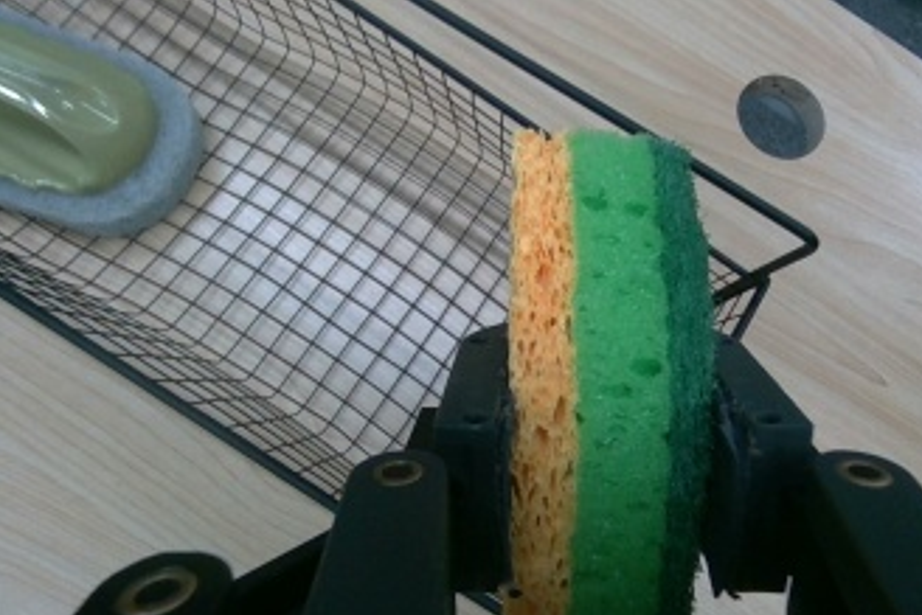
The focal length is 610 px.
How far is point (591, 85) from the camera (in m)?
0.31
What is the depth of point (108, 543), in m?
0.24
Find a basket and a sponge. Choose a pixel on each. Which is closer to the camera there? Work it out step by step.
Basket: at (282, 310), depth ≈ 26.8 cm
Sponge: at (608, 307), depth ≈ 7.9 cm
Depths: 7.9 < 26.8
Closer: sponge
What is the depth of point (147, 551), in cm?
24.3
